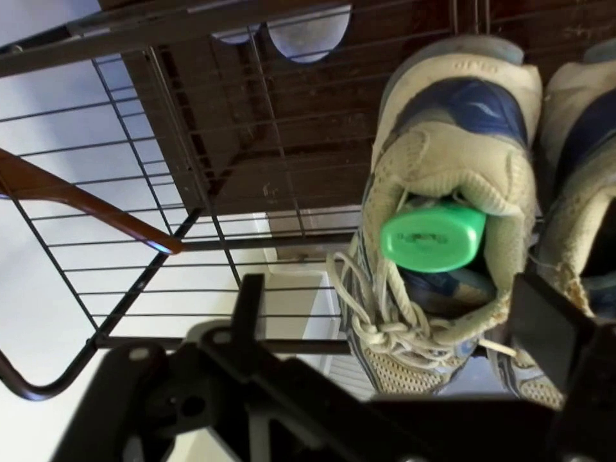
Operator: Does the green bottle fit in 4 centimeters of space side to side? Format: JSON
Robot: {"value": true}
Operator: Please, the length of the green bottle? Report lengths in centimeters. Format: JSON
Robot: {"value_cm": 4.1}
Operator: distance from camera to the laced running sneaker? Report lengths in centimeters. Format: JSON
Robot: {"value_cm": 19.5}
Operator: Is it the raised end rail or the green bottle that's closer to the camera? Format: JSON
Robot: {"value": "green bottle"}
